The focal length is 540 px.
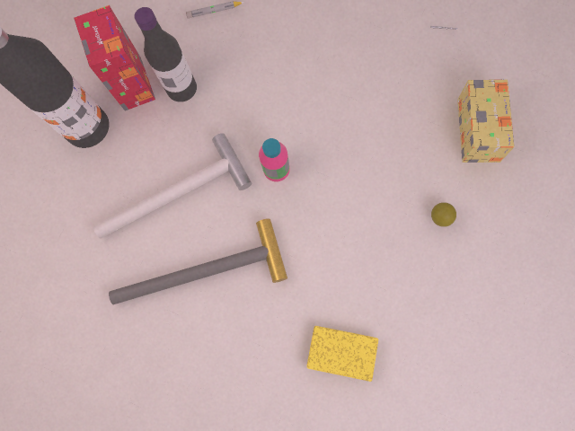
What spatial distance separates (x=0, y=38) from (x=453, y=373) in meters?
0.849

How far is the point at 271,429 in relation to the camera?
88.5cm

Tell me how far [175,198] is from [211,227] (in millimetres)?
85

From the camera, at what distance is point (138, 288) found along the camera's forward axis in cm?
93.1

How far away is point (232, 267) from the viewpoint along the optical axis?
0.936 meters

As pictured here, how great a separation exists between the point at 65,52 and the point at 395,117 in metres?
0.669

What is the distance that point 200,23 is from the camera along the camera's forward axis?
108.6 cm

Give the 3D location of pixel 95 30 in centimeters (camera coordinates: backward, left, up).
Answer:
(-90.2, 31.9, 30.8)

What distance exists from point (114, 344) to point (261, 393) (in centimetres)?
26.9

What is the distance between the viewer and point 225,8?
1.082 m

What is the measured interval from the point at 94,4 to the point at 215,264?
61.1 cm

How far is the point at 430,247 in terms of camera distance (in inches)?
37.19

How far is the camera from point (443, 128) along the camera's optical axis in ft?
3.277

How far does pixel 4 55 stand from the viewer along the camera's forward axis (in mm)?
765

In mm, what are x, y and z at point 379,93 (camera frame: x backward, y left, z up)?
(-1024, -175, 232)

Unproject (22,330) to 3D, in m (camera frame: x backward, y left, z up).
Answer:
(-0.951, 0.464, -0.202)

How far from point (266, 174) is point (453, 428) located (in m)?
0.529

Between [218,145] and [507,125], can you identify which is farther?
[218,145]

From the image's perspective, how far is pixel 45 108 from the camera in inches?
34.21
